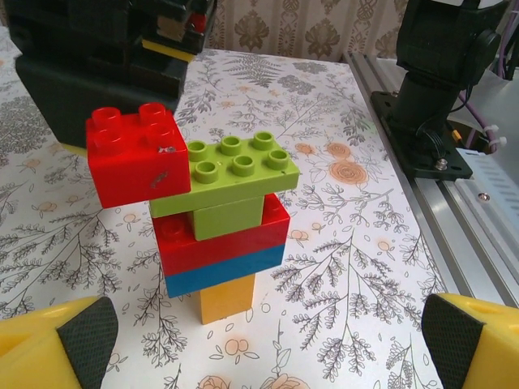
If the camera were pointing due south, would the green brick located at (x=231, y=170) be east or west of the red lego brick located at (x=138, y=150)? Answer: west
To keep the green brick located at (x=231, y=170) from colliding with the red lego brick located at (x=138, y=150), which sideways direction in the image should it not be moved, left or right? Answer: left
